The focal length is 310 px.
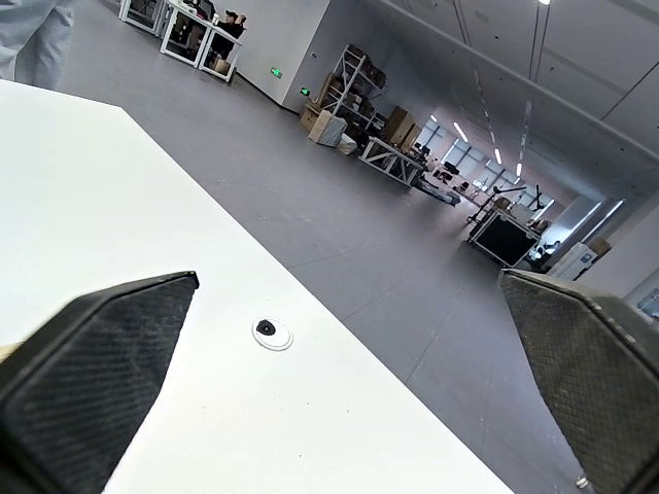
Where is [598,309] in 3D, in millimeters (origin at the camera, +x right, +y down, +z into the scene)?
(52, 10, 63)

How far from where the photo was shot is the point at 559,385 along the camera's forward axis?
0.072 metres

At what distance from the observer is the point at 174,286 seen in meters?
0.086

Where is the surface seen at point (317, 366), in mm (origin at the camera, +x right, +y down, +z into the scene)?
(-33, 147, 438)

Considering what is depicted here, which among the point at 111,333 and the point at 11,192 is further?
the point at 11,192

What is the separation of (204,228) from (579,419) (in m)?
0.575

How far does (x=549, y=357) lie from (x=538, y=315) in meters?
0.011

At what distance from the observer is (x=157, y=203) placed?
540 millimetres

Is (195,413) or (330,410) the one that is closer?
(195,413)

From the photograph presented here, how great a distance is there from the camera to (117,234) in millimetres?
434

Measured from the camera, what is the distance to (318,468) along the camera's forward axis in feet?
1.068

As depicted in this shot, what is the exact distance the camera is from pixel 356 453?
364 mm

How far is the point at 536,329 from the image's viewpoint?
81mm

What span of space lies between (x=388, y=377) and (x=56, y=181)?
0.573m

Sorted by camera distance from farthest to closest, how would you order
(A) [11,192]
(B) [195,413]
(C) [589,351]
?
1. (A) [11,192]
2. (B) [195,413]
3. (C) [589,351]

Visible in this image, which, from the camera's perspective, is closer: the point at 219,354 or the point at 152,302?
the point at 152,302

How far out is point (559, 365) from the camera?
7.2 cm

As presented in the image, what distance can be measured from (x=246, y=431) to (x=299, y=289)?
274 mm

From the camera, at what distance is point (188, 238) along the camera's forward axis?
511 millimetres

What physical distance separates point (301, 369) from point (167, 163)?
537 mm

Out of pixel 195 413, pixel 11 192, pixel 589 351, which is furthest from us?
pixel 11 192

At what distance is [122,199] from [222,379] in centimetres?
35.0

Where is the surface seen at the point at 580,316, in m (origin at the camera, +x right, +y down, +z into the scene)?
(0.051, 0.012, 0.066)
